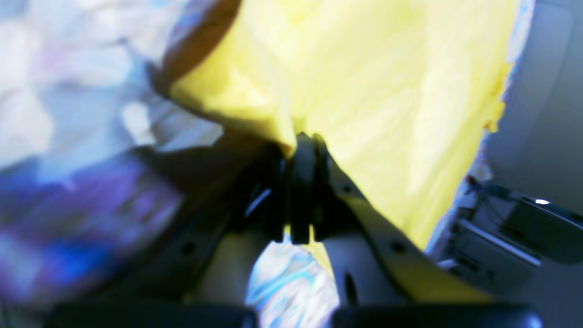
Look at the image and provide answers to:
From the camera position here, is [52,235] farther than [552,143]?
No

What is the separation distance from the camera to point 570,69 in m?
0.535

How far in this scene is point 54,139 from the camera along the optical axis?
0.211 feet

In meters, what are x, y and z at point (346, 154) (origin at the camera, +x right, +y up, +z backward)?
(0.038, 0.007, -0.173)

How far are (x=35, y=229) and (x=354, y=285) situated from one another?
91 mm

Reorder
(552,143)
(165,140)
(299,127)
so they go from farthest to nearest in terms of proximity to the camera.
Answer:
(552,143) → (299,127) → (165,140)

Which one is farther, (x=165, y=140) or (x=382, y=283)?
(x=165, y=140)

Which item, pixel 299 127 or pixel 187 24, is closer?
pixel 187 24

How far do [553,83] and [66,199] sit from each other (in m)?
0.867

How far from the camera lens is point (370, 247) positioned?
0.064 metres

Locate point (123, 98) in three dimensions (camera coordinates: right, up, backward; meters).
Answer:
(-0.046, 0.018, -0.071)

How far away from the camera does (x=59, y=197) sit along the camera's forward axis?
2.73 inches

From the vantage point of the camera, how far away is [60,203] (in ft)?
0.229

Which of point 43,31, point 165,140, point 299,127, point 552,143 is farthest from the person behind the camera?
point 552,143

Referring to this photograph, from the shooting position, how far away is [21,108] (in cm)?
5.9

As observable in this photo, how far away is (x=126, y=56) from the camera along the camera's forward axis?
0.068 m

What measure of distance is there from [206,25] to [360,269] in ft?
0.279

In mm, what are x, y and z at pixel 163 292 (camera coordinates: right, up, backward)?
(-26, -26, -51)

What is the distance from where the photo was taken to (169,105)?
0.262 feet

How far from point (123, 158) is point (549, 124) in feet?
3.008

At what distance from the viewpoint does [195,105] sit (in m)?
0.081

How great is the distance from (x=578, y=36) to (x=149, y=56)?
79.7 cm

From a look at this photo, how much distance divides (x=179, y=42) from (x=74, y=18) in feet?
0.077
